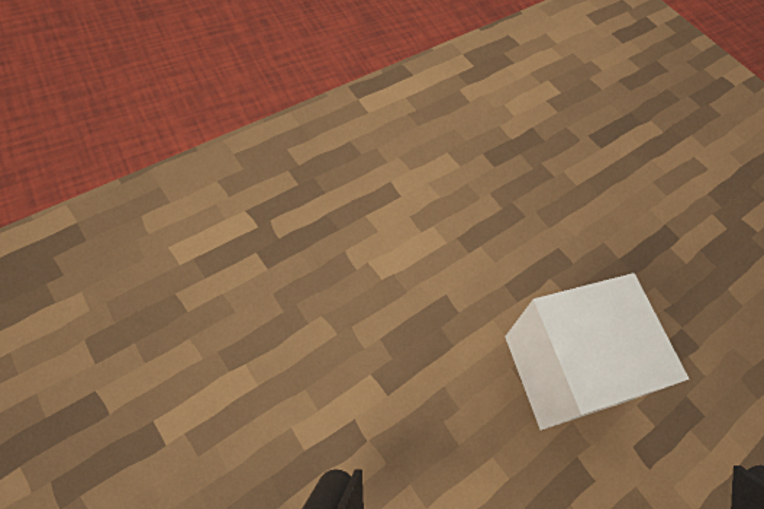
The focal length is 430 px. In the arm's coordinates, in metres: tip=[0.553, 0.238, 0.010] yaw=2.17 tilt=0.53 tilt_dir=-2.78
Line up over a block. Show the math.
Block: at (592, 350)
Going straight down, the gripper lands at: (522, 493)
Error right in the picture ≈ 0.012 m
Error up in the picture ≈ 0.034 m
Picture right, in the arm's axes = (cos(yaw), sin(yaw)) = (cos(2.17), sin(2.17)) = (-0.564, 0.826)
Picture up, in the arm's axes = (-sin(yaw), cos(yaw)) = (-0.826, -0.564)
Move = error right × picture right + error up × picture up = 0.012 × (-0.564, 0.826) + 0.034 × (-0.826, -0.564) = (-0.035, -0.009) m
Target = tip + move = (0.553, 0.238) + (-0.035, -0.009) = (0.518, 0.229) m
Length of the move = √((-0.035)² + (-0.009)²) = 0.036 m
Lined up before the move (within 0.02 m)? 0.036 ≥ 0.02, so no
